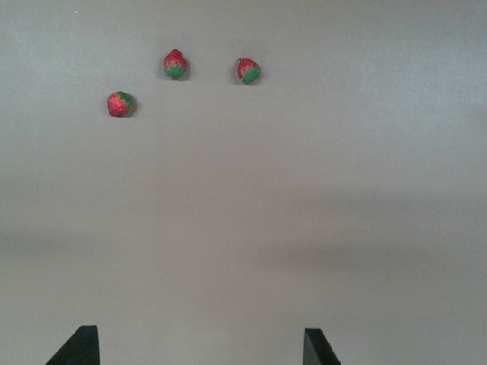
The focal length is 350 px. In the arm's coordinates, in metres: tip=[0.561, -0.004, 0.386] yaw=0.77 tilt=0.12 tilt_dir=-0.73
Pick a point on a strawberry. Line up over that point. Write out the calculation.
Strawberry: pixel (174, 63)
Spot straight below the gripper: (216, 189)
Gap right in the image ≈ -0.052 m
Gap up in the image ≈ 0.179 m
Image right, in the arm's axes = (cos(yaw), sin(yaw)) = (cos(0.77), sin(0.77)) = (0.718, 0.696)
Image up, in the arm's axes = (-sin(yaw), cos(yaw)) = (-0.696, 0.718)
Move = gap right * image right + gap up * image up = -0.052 * (0.718, 0.696) + 0.179 * (-0.696, 0.718) = (-0.162, 0.092) m
Target = tip + move = (0.561, -0.004) + (-0.162, 0.092) = (0.399, 0.088) m
Distance to move = sqrt((-0.162)^2 + 0.092^2) = 0.186 m
Lined up before the move (within 0.02 m)? 0.186 >= 0.02, so no
